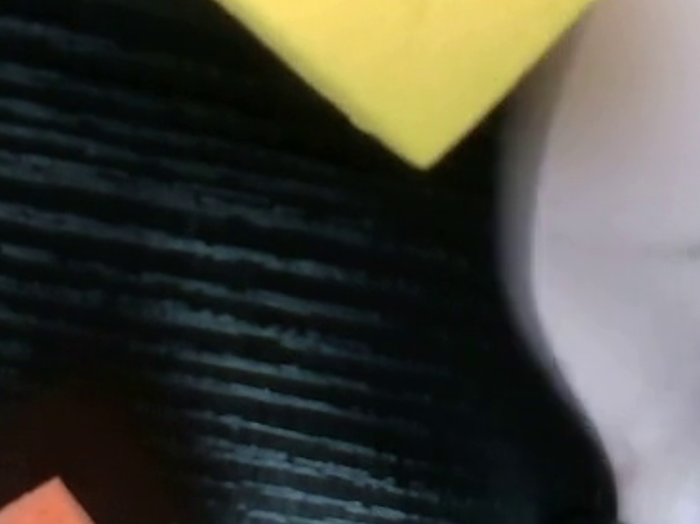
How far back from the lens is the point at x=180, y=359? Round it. 0.11 m
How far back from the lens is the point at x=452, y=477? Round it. 0.12 m
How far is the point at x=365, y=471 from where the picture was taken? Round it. 0.12 m
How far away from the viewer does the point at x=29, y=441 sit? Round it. 0.11 m
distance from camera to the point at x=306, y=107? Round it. 0.11 m
